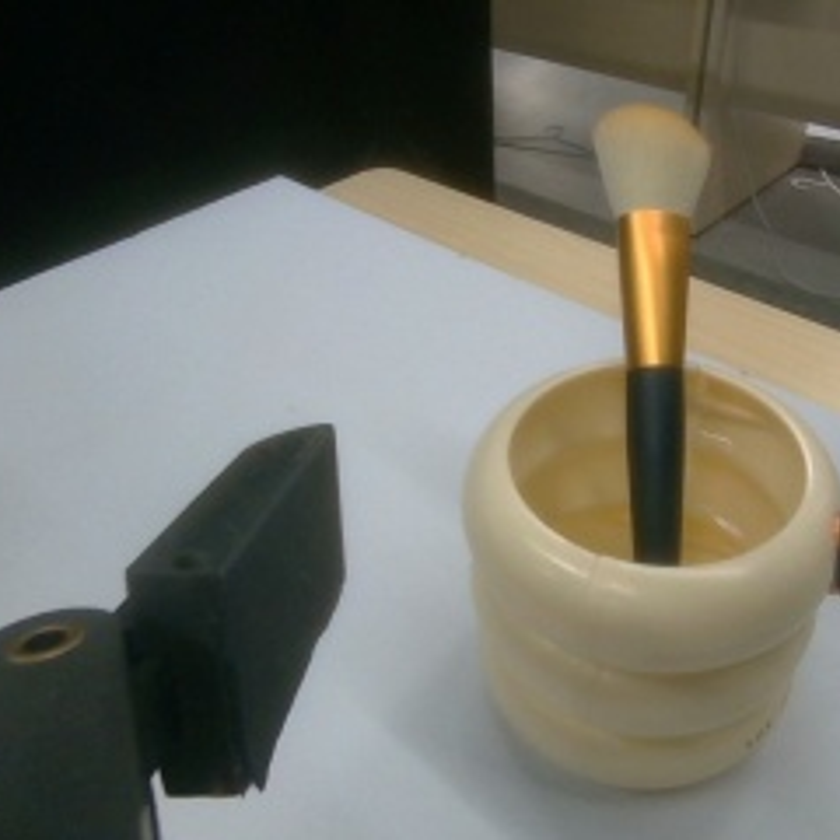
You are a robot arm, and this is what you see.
Q: For the slowest grab of the gold ferrule, should the gripper parked at the left or right edge of the picture be used?
A: left
Q: Scanning the photo from its right edge to its left, does the centre come before or after the cup?
A: after
Q: Where would the gold ferrule land, top or bottom, once the image is given a quarter-turn clockwise?
A: bottom
